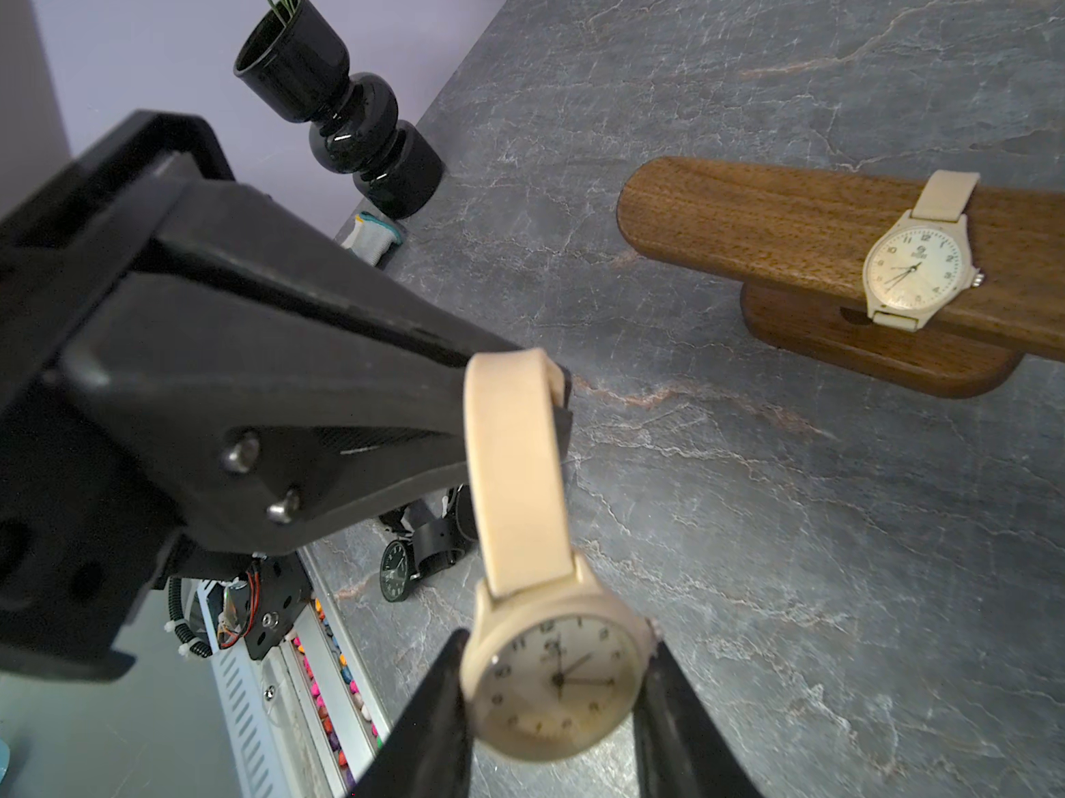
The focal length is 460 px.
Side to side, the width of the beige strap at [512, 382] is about 1.5 cm.
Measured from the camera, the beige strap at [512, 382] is 7.7 cm away.
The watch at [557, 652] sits 7.3 cm from the camera.
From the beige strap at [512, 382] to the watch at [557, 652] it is 4.1 cm.
